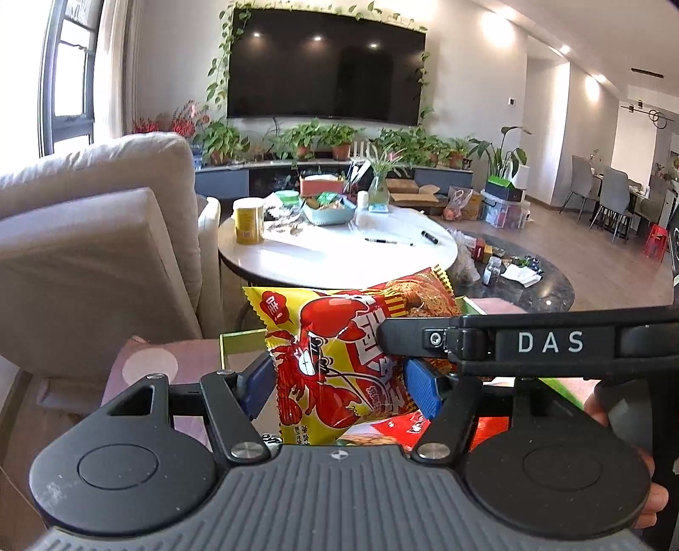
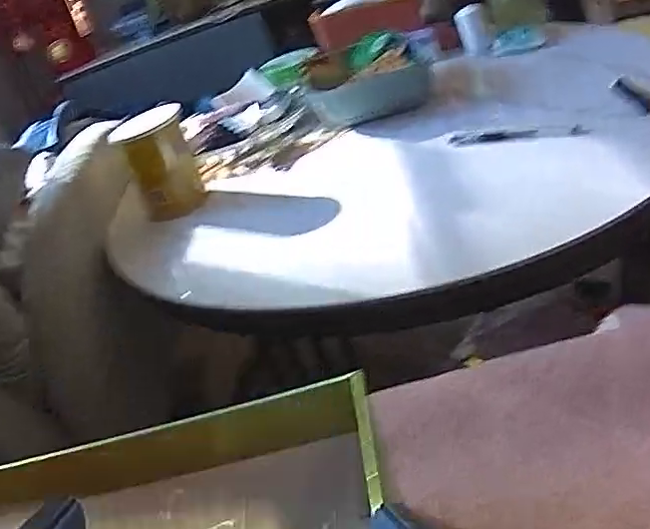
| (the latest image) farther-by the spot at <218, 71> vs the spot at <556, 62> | 1.28 m |
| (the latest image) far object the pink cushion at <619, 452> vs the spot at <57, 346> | The spot at <57, 346> |
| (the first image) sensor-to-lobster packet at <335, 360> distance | 0.14 m |
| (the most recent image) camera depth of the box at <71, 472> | 0.27 m |
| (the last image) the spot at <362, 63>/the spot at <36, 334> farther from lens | The spot at <362, 63> |
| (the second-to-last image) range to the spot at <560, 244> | 2.54 m |
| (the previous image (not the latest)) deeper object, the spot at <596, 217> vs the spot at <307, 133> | The spot at <596, 217> |
